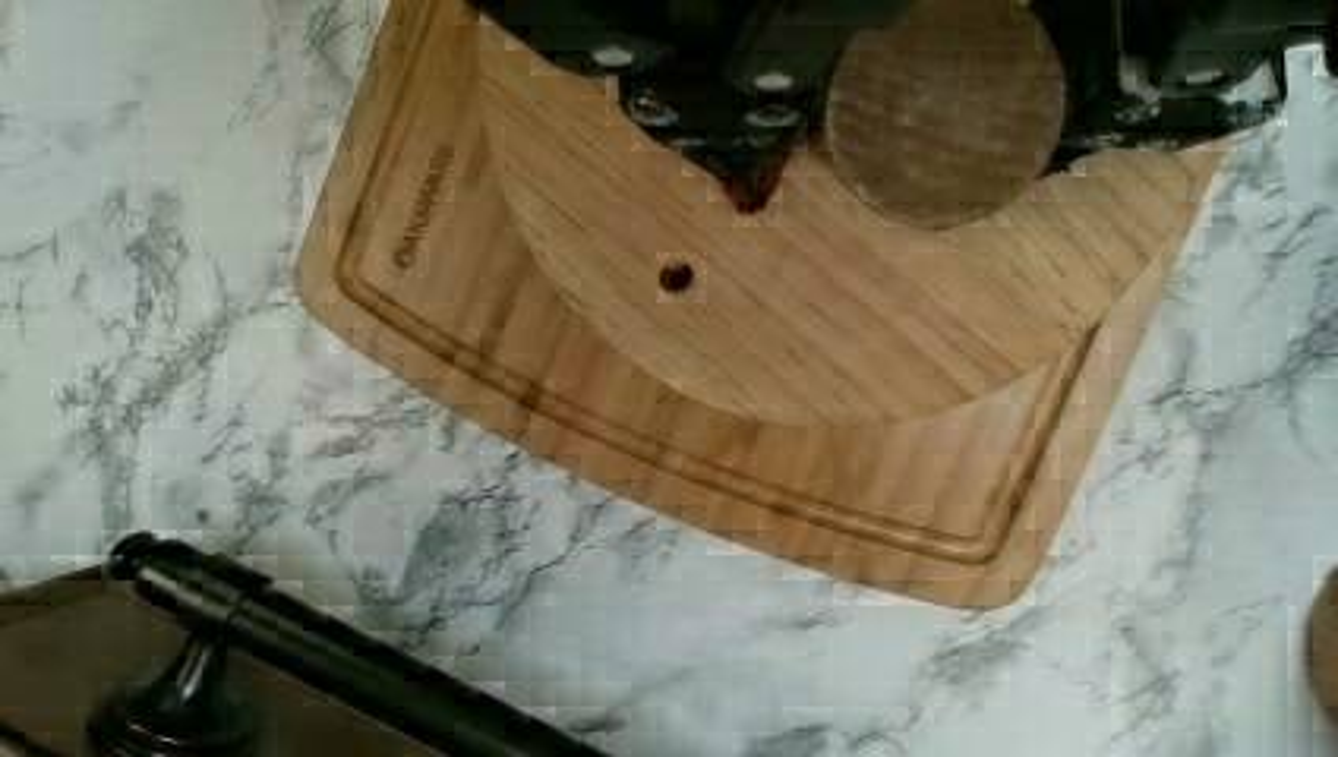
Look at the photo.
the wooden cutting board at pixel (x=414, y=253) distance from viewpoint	37 cm.
